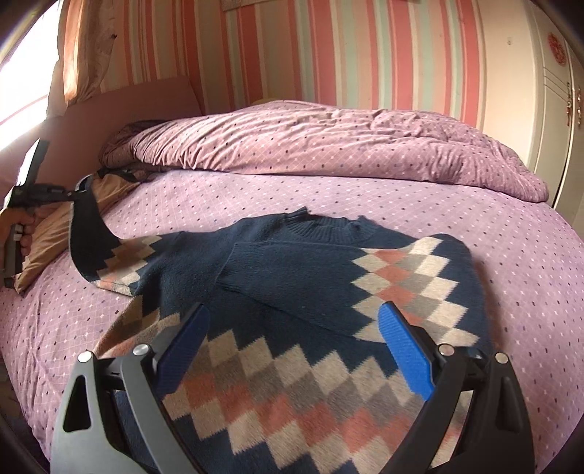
viewer distance to the rolled duvet @ (329, 142): 61 cm
